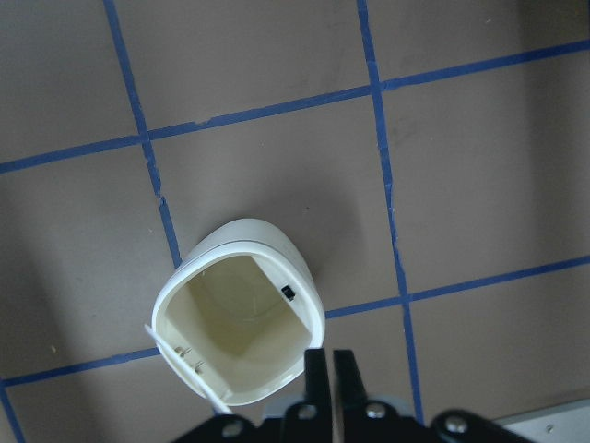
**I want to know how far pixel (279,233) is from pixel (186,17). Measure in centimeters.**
23.0 centimeters.

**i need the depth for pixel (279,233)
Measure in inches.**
17.1 inches.

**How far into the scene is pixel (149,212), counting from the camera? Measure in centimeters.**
45.8 centimeters.

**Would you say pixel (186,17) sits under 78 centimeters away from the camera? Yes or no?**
Yes.

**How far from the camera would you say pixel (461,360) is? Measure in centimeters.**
52.1 centimeters.

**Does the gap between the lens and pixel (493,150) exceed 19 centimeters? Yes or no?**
Yes.

